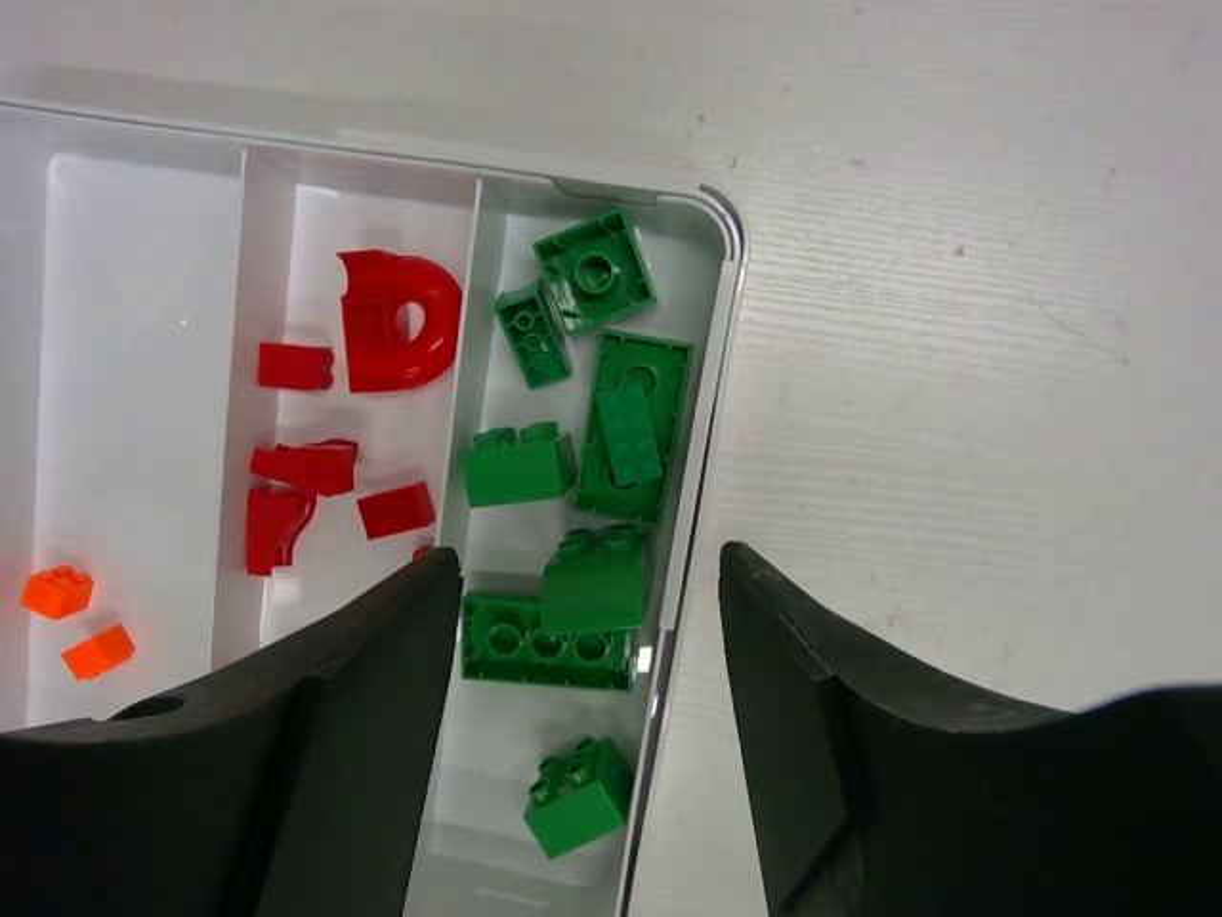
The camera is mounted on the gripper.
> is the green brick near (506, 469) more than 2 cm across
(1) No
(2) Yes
2
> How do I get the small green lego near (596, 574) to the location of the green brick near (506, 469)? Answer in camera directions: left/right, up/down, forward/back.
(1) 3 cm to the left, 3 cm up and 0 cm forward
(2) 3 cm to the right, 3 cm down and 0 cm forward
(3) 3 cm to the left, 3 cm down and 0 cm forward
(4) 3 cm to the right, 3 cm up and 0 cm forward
1
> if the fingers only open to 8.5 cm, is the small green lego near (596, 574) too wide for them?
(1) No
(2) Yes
1
